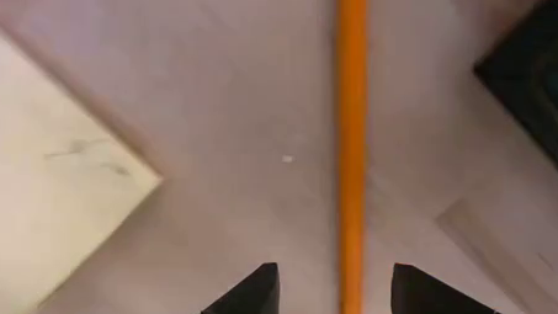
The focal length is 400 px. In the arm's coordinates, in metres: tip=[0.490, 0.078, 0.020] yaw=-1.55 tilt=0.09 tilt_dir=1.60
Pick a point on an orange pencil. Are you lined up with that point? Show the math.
Orange pencil: pixel (350, 207)
Spot straight below the gripper: (344, 244)
Offset right in the image ≈ 0.001 m
Offset up in the image ≈ 0.014 m
Image right, in the arm's axes = (cos(yaw), sin(yaw)) = (cos(-1.55), sin(-1.55)) = (0.021, -1.000)
Image up, in the arm's axes = (-sin(yaw), cos(yaw)) = (1.000, 0.021)
Move = offset right × image right + offset up × image up = 0.001 × (0.021, -1.000) + 0.014 × (1.000, 0.021) = (0.014, -0.001) m
Target = tip + move = (0.490, 0.078) + (0.014, -0.001) = (0.504, 0.077) m
Length of the move = √(0.014² + (-0.001)²) = 0.014 m
Lined up (within 0.02 m)? 0.014 < 0.02, so yes
